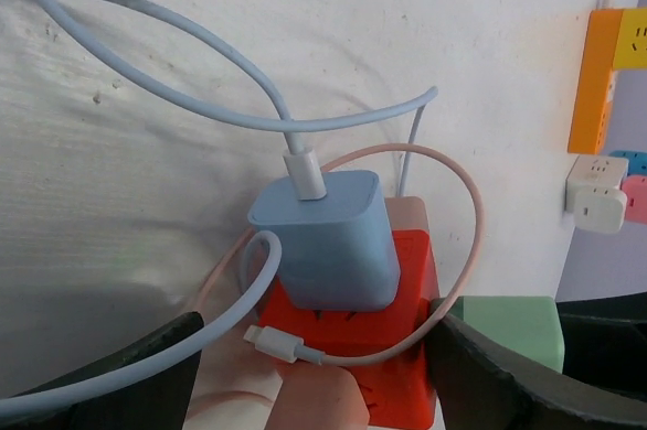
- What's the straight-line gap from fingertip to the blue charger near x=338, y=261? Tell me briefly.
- The gap between the jaw tips and the blue charger near x=338, y=261 is about 2.6 cm.
